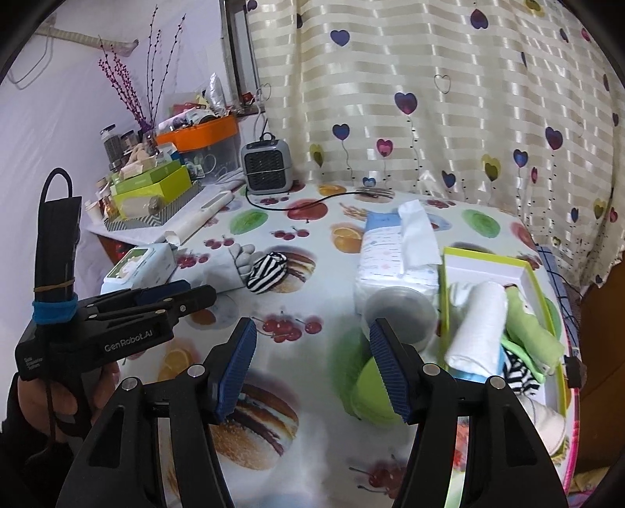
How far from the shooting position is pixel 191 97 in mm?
619

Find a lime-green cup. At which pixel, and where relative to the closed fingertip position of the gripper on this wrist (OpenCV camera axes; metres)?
(371, 395), offset (0.041, 0.056, 0.017)

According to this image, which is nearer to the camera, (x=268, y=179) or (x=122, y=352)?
(x=122, y=352)

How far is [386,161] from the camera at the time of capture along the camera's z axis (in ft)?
1.93

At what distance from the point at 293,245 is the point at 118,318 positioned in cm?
30.5

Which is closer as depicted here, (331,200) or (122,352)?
(122,352)

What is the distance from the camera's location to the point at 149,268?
31.1cm

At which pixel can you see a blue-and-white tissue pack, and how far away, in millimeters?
(390, 250), 248 millimeters

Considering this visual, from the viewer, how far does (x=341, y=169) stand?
0.64 meters

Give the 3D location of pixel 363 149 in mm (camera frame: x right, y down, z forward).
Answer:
(139, -300, 582)

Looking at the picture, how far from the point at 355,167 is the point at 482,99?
1.359 feet

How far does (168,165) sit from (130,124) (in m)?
0.63

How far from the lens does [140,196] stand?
1.722ft

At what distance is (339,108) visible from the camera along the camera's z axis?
0.53 m

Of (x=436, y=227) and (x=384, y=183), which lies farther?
(x=384, y=183)

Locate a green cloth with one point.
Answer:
(531, 332)

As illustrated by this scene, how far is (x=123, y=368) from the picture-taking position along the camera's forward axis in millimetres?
229

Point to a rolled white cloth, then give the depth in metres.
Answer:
(480, 324), 0.154 metres

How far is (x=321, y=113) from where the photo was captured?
0.56 metres

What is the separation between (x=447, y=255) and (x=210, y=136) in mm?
716

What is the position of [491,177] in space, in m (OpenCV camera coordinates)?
(0.500, -0.234, 0.499)
